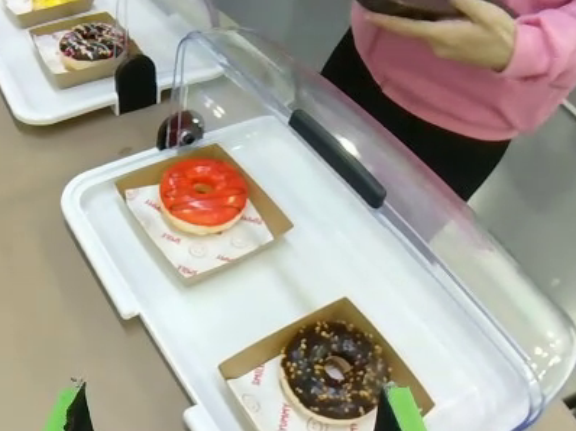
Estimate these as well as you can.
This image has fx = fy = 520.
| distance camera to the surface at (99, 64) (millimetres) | 655 |
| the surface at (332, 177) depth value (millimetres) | 623 |
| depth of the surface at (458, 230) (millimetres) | 364 |
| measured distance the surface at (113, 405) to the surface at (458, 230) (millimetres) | 304 |
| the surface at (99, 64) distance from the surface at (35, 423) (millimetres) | 475 |
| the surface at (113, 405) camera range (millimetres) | 396 |
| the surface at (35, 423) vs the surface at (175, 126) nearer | surface at (35, 423) |
